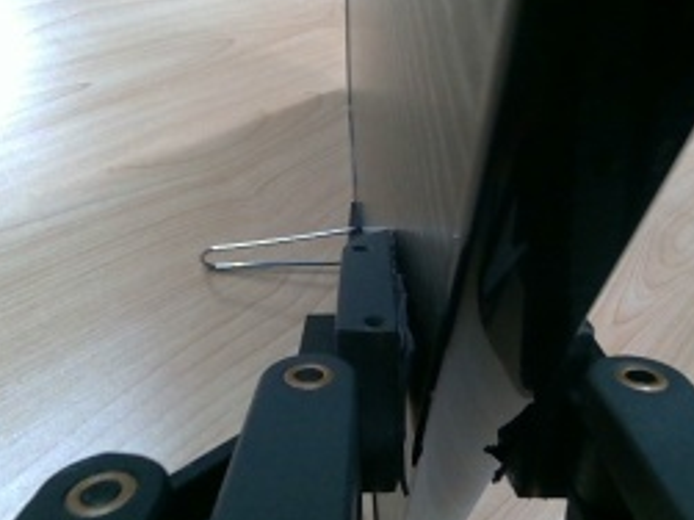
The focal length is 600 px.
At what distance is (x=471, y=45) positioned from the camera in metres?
0.052

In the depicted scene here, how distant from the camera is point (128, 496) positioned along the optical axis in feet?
0.198

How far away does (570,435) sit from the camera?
0.259 ft

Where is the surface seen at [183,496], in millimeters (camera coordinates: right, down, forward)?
(-18, 27, 68)

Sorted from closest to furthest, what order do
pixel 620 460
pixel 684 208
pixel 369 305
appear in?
pixel 620 460 → pixel 369 305 → pixel 684 208

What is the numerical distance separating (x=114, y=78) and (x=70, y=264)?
0.124m

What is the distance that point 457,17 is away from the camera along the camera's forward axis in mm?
57

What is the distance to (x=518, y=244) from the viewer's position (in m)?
0.056

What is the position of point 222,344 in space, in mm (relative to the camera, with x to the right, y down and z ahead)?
(-53, 36, 260)

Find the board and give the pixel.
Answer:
(413, 123)

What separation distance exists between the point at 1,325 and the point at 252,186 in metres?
0.133

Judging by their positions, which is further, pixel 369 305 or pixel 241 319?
pixel 241 319

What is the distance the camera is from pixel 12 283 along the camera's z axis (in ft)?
0.819

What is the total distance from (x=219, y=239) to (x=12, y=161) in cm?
10.0

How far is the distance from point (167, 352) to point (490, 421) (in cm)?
19.7

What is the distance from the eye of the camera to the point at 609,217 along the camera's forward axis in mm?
52

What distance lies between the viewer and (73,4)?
36.1 cm

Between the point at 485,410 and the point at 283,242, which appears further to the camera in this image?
the point at 283,242

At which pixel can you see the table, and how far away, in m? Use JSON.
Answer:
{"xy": [40, 222], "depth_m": 0.269}

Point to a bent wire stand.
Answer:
(266,250)
